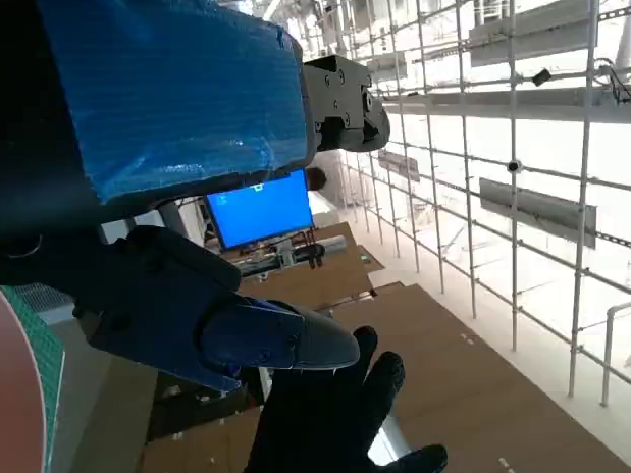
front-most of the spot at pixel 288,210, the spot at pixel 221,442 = the spot at pixel 288,210
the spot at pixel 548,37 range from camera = 2.32 m
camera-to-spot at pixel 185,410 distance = 2.59 m
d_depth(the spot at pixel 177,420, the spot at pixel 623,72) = 0.51 m
